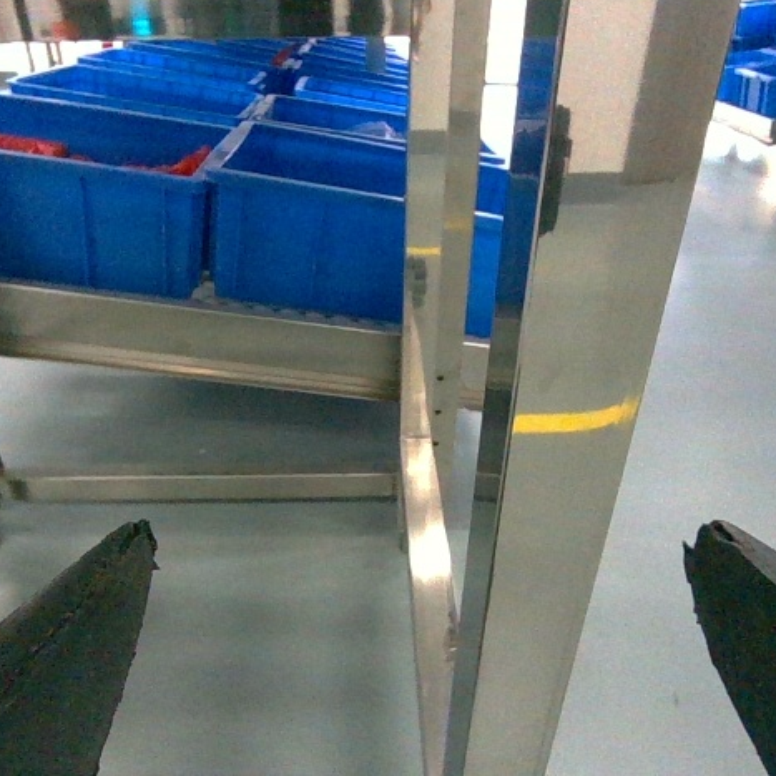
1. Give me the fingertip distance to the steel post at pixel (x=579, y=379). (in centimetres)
10.2
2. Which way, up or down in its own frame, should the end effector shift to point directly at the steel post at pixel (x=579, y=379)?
down
